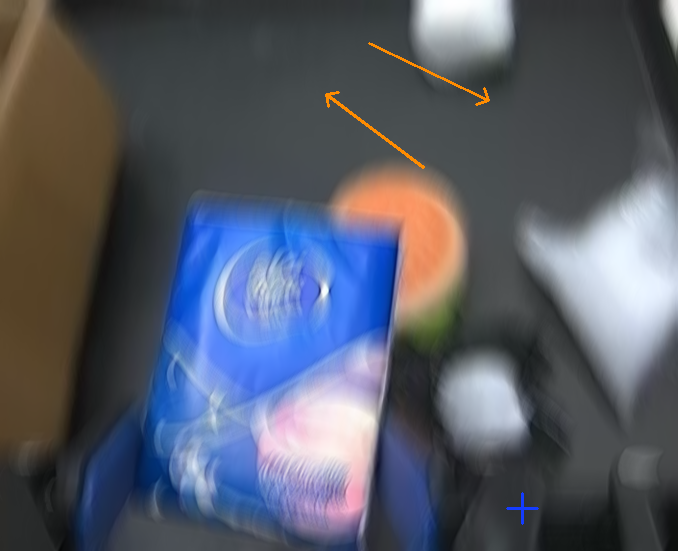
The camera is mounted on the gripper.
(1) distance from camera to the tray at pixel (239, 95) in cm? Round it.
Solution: Somewhere near 33 centimeters.
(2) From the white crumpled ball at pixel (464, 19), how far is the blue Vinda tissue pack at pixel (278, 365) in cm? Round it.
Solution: I'd say 22 centimeters.
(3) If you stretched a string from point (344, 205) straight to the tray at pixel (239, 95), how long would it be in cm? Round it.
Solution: 10 centimeters
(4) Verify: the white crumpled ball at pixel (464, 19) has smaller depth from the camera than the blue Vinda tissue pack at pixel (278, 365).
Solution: No.
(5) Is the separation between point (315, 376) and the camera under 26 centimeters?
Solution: Yes.
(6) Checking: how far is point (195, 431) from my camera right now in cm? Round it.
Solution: About 13 centimeters from the camera.
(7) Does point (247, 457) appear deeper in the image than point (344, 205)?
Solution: No.
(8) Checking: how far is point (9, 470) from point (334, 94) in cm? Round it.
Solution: Roughly 26 centimeters.
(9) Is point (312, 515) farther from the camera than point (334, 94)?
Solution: No.
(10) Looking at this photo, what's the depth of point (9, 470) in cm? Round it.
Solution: About 9 centimeters.
